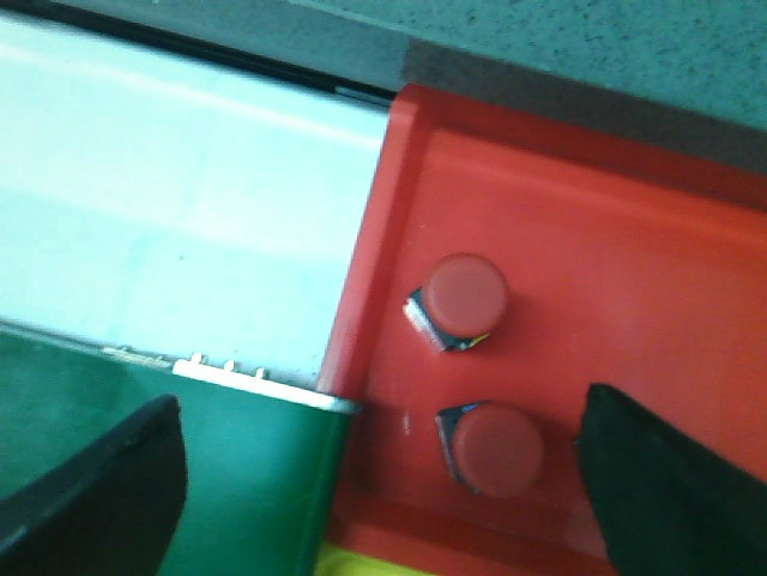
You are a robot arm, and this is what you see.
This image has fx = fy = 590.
Should the TCP slide left or right to align with the red tray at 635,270?
=> right
Should you shift left or right to be lined up with the red button at 464,288?
=> right
What is the distance between the camera and the red button at 464,288 in centimetres?
=> about 25.2 centimetres
What's the approach-axis offset to the red tray from the fingertips in centimetres?
=> about 21.8 centimetres
